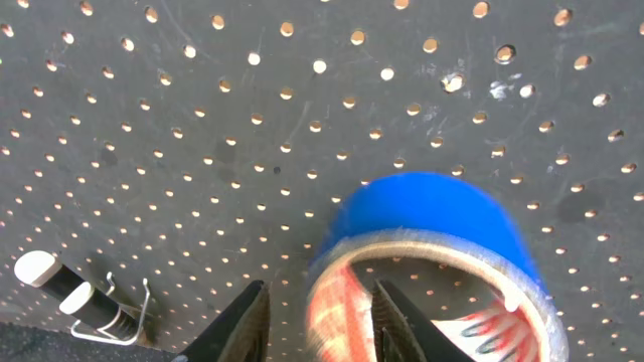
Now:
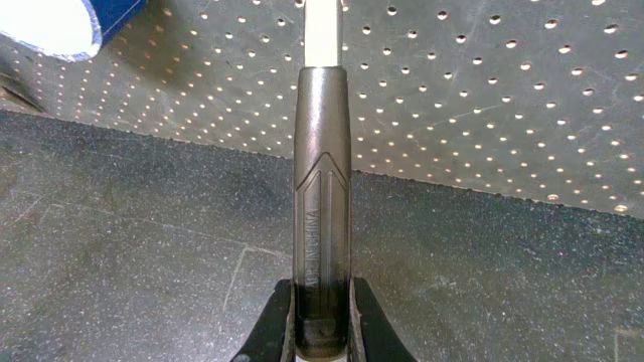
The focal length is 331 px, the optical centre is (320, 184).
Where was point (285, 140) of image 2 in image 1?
out of view
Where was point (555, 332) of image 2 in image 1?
out of view
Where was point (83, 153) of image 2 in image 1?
out of view
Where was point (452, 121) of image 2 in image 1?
out of view
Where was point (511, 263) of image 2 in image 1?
out of view
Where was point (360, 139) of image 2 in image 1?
out of view
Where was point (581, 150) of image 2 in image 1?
out of view
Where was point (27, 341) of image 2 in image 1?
out of view
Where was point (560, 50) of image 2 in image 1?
out of view
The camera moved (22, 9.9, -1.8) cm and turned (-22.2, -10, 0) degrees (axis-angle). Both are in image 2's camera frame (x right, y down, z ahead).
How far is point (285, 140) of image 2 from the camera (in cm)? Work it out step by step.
Same point in image 1: out of view, so can't triangulate
Estimated depth ≈ 30.9 cm
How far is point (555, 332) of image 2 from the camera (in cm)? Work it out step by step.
Same point in image 1: out of view, so can't triangulate
Estimated depth ≈ 24.9 cm
